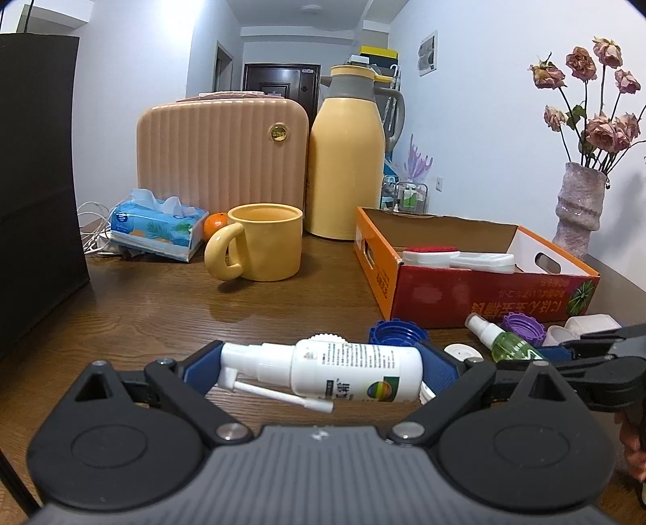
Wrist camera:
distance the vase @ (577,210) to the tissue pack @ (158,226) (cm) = 86
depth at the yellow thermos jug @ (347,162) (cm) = 48
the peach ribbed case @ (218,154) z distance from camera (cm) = 45
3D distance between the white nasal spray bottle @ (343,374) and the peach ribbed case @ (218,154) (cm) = 44
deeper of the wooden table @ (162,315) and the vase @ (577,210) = vase
